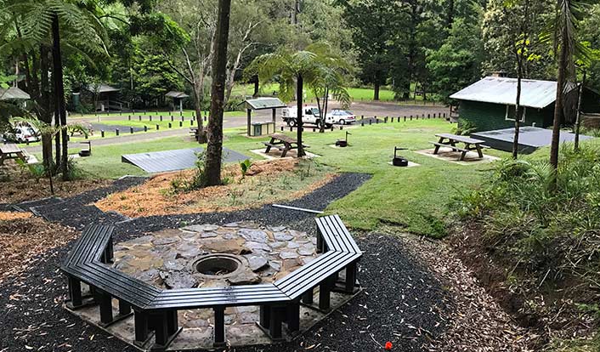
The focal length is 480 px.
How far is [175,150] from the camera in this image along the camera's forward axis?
19.1m

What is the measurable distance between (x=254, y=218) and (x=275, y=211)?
1.95 ft

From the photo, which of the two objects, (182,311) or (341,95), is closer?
(182,311)

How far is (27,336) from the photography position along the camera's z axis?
166 inches

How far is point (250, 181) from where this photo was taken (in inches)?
438

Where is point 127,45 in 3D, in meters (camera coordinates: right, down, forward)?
(-5.32, -4.04, 14.88)

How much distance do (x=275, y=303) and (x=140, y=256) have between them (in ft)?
8.61

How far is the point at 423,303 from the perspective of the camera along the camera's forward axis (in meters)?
4.95

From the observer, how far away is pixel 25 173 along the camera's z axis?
14.3m

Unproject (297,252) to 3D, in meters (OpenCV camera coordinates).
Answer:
(-0.04, 0.99, 6.26)

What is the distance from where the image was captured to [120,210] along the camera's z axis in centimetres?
874

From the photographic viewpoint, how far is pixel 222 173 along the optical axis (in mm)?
12503

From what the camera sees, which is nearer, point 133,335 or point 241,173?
point 133,335

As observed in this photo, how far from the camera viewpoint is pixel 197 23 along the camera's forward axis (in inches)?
1119

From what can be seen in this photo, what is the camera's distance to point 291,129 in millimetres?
29994

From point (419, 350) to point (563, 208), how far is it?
2.97m

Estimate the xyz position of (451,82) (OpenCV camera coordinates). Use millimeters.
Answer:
(12409, -7611, 39404)

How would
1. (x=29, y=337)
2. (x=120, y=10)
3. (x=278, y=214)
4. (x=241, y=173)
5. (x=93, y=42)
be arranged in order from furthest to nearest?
(x=120, y=10) > (x=241, y=173) > (x=93, y=42) > (x=278, y=214) > (x=29, y=337)

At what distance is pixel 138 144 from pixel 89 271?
20472mm

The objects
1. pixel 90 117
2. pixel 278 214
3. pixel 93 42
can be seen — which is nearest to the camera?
pixel 278 214

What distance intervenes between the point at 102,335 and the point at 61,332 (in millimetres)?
392

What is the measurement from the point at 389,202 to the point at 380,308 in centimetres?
368
